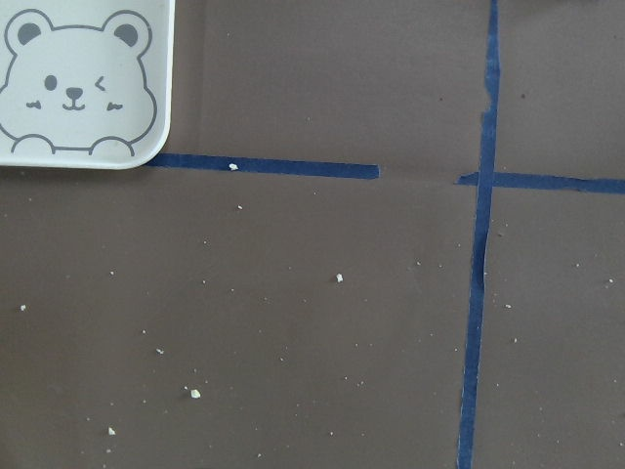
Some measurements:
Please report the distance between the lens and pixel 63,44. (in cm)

about 31.6 cm

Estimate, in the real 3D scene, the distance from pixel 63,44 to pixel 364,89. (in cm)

about 21.3 cm

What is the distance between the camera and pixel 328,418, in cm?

about 31.1 cm

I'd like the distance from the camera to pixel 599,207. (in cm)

about 30.3 cm

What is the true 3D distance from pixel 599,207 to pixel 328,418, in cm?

about 23.3 cm

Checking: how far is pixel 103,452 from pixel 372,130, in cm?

about 29.4 cm

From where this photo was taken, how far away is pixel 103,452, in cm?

about 31.7 cm

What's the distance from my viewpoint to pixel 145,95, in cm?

about 31.4 cm

